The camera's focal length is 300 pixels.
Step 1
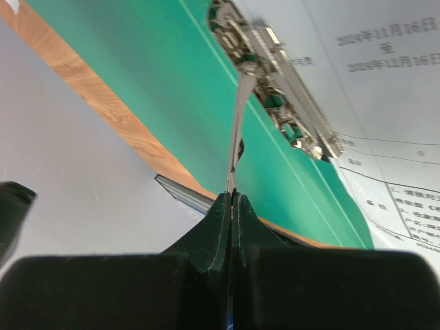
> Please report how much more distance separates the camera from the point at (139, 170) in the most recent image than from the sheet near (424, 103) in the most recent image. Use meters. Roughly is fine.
0.57 meters
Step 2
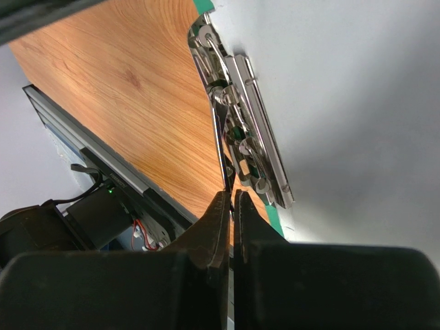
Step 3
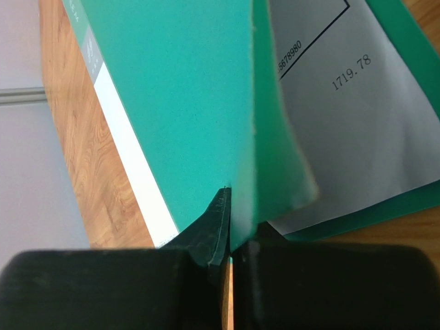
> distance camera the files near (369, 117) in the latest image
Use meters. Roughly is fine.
0.09 meters
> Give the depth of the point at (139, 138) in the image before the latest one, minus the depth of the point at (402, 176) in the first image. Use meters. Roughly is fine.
0.13 meters
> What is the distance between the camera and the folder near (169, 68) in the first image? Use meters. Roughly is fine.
0.20 meters
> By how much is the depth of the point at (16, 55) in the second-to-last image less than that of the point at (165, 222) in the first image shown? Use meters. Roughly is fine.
0.31 meters
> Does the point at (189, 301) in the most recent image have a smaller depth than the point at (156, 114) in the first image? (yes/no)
yes
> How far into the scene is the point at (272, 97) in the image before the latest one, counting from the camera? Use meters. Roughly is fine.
0.11 meters
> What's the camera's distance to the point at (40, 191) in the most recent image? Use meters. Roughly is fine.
0.71 meters
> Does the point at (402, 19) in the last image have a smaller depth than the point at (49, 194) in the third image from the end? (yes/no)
yes
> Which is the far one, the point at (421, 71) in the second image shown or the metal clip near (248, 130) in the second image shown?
the metal clip near (248, 130) in the second image shown
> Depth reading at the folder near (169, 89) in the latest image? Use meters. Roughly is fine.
0.19 meters
